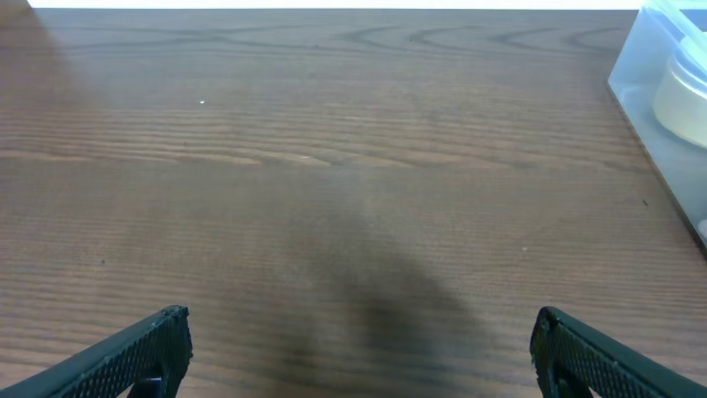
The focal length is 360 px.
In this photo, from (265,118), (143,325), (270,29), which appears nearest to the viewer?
(143,325)

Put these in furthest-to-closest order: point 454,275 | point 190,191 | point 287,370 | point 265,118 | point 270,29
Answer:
point 270,29, point 265,118, point 190,191, point 454,275, point 287,370

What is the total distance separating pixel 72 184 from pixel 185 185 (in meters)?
0.099

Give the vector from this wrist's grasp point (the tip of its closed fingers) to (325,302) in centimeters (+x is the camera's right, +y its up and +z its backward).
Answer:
(-1.9, -3.3, -13.7)

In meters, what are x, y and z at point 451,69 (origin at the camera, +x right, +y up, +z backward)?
(0.113, 0.155, -0.424)

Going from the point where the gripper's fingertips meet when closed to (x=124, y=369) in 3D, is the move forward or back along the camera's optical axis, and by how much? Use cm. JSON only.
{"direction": "back", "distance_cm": 2.3}

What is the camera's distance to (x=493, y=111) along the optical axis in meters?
0.367

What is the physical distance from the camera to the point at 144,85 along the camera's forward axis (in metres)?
0.408

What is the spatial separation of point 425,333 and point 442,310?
0.76 inches

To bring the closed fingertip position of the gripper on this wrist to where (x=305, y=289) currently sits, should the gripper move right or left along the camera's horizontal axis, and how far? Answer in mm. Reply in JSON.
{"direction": "left", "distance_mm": 32}

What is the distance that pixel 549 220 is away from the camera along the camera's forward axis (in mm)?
273

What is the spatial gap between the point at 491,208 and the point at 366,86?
20.2 centimetres

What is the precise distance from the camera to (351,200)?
28.9 cm

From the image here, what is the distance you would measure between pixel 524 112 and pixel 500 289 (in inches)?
8.30

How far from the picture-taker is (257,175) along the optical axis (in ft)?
1.017

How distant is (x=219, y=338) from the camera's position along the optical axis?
21.7 centimetres

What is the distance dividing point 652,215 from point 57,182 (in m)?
0.490

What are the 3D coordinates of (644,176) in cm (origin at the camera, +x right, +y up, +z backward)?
(24.7, 2.0, -30.3)

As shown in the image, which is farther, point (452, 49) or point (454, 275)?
point (452, 49)

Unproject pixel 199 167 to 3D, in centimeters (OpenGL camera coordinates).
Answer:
(-13.9, 2.9, -31.7)

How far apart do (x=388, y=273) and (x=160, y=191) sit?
0.201m

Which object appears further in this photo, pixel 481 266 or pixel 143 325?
pixel 481 266

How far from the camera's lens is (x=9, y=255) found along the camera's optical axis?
257 millimetres

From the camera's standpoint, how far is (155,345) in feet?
0.266

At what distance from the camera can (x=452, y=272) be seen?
24.5cm

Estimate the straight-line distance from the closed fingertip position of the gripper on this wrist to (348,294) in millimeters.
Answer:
143

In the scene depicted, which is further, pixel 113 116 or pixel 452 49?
pixel 452 49
